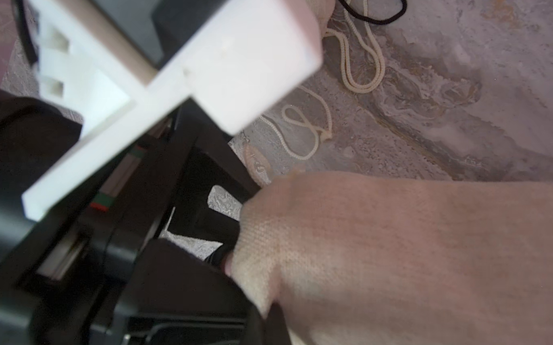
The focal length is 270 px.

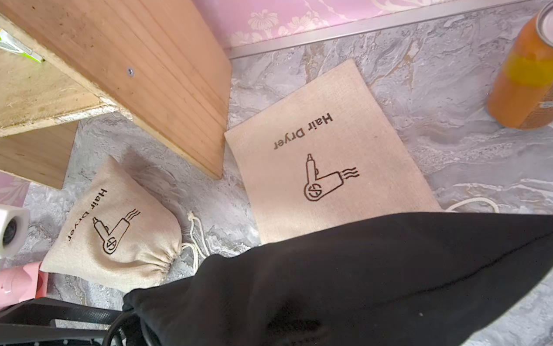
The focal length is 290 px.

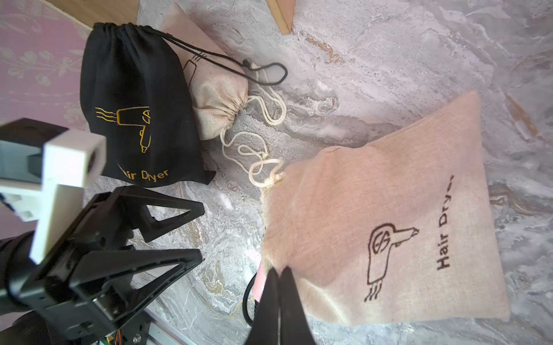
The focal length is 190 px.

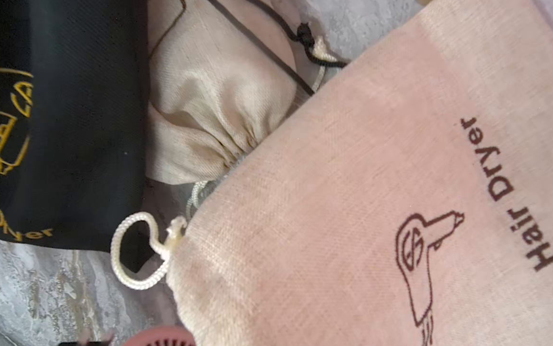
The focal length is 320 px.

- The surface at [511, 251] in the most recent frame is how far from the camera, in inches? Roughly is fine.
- 7 inches.
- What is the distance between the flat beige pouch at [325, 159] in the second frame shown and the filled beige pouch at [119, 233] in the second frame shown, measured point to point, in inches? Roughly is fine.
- 12 inches.
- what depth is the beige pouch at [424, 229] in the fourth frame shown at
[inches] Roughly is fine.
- 7 inches.
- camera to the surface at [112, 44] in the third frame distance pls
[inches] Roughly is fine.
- 9 inches.
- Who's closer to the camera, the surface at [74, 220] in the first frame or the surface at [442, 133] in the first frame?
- The surface at [74, 220] in the first frame.
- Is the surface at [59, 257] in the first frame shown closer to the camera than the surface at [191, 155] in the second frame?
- Yes.
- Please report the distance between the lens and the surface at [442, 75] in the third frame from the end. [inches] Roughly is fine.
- 16 inches.
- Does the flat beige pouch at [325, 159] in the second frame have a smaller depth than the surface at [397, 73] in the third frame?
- No.
